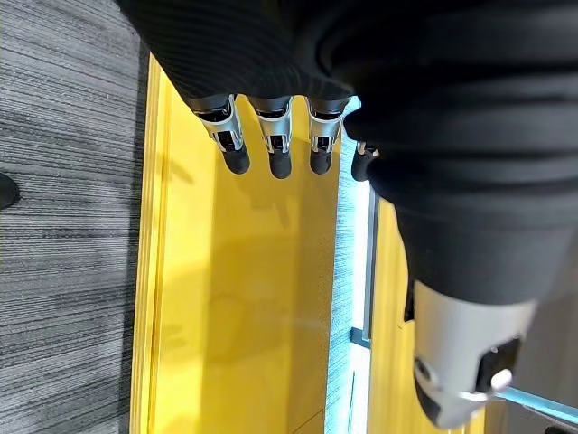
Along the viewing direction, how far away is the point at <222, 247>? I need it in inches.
It's roughly 16.9 in from the lens.
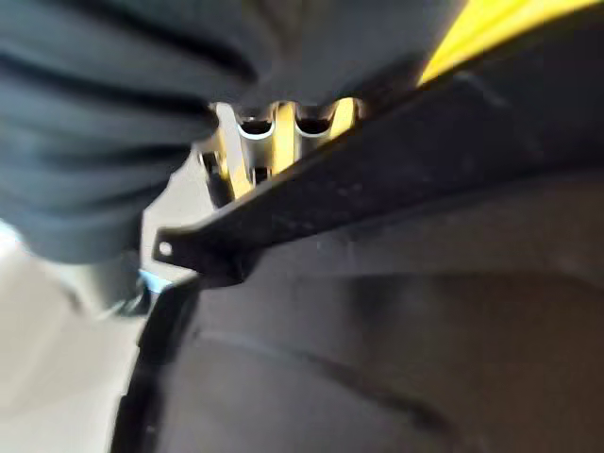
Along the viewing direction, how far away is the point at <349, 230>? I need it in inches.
It's roughly 4.6 in from the lens.
